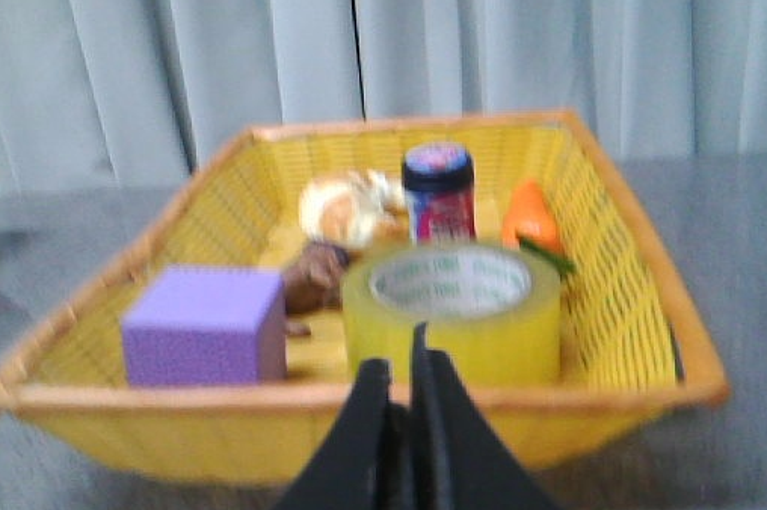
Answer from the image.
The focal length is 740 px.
[request] Which is nearer the right edge of the frame, the tape or the purple block at pixel <204, 325>? Return JSON.
[reply] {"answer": "the tape"}
[request] To give the tape more sideways clearance from the purple block at pixel <204, 325>, which way should the tape be slid in the image, left or right? Return JSON.
[reply] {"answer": "right"}
